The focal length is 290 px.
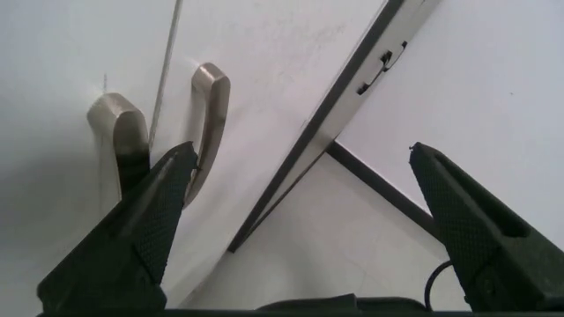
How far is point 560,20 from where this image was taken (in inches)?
26.11

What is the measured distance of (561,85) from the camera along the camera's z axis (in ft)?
2.358
